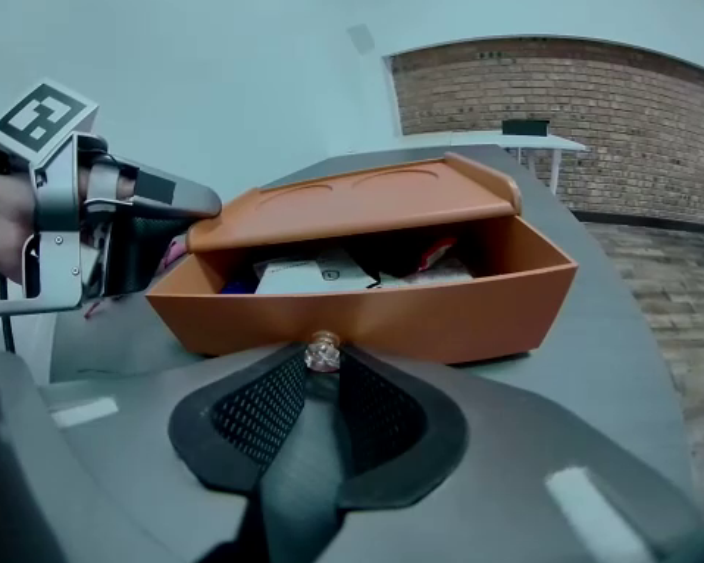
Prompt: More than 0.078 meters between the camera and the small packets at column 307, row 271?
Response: yes

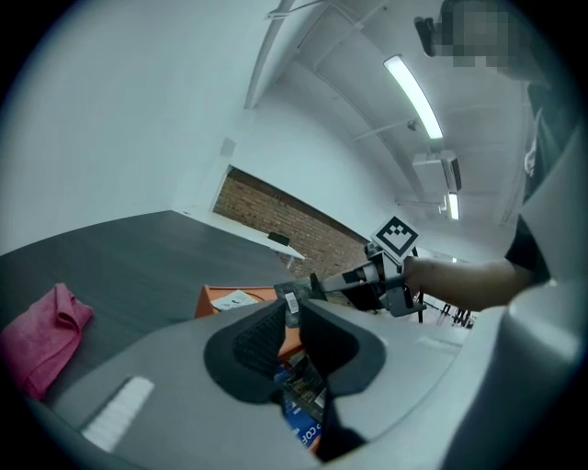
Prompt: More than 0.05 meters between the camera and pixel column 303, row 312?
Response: yes

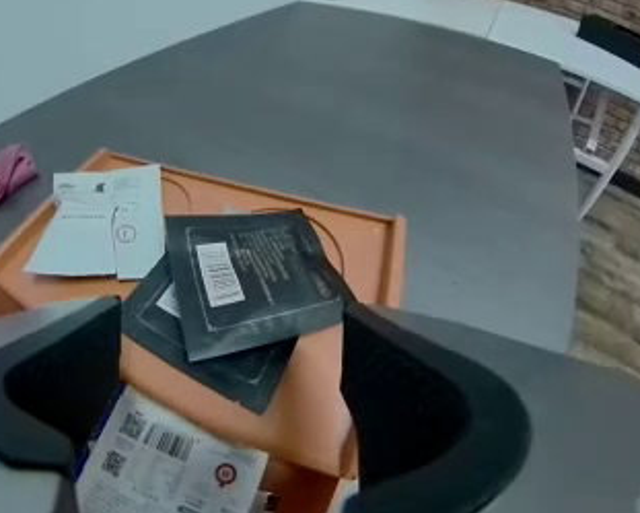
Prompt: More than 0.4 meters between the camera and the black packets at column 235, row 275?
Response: no

